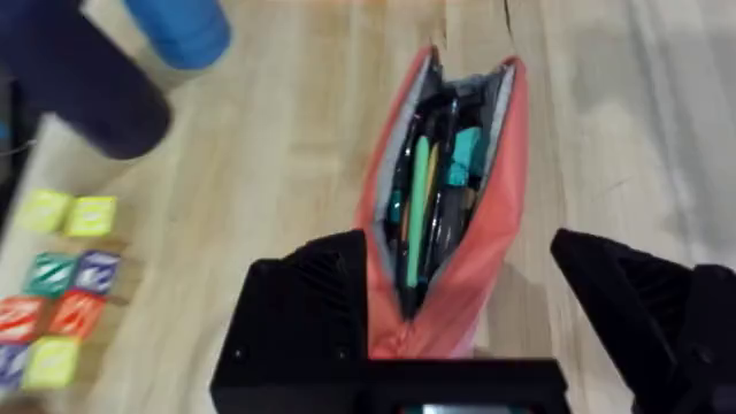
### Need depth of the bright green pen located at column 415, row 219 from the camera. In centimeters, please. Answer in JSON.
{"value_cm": 28.9}

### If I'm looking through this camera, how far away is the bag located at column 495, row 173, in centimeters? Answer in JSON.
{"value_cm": 25.3}

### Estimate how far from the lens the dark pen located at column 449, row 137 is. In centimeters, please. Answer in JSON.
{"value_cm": 31.3}

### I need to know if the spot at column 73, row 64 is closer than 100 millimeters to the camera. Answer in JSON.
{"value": false}

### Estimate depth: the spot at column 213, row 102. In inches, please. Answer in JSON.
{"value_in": 14.9}

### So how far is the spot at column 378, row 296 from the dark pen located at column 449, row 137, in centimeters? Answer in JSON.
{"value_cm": 14.4}

